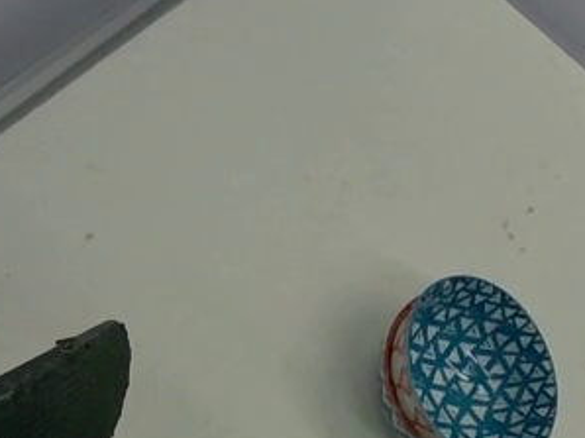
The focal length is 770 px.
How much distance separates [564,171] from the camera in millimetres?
651

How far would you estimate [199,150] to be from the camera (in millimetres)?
531

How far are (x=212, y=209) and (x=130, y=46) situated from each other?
0.134 meters

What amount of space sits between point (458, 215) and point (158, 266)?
0.236m

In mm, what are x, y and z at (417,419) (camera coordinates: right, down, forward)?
(69, 111, 414)

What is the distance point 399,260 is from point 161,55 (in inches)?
8.68

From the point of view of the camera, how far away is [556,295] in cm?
58.0

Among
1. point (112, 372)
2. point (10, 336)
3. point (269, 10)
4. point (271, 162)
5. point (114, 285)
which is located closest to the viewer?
point (112, 372)

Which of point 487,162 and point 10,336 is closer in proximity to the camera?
point 10,336

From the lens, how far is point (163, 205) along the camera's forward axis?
19.71 inches

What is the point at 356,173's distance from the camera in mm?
568

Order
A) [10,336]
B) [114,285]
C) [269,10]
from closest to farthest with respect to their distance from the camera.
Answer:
[10,336], [114,285], [269,10]

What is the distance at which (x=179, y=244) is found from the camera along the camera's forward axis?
491 millimetres

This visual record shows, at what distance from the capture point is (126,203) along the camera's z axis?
493 mm

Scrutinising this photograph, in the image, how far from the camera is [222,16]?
0.596 m

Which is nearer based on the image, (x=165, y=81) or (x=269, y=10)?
(x=165, y=81)

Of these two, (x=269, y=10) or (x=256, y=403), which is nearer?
(x=256, y=403)

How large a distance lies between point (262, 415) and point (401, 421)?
0.084 m

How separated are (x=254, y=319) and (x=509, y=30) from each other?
0.408 metres

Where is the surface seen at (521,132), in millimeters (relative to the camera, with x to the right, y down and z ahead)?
(200, -76, 656)

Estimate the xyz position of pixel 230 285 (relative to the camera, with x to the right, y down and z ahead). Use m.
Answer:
(-0.038, 0.042, 0.489)

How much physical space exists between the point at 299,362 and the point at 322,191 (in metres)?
0.130

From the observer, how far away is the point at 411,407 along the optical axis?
1.368ft
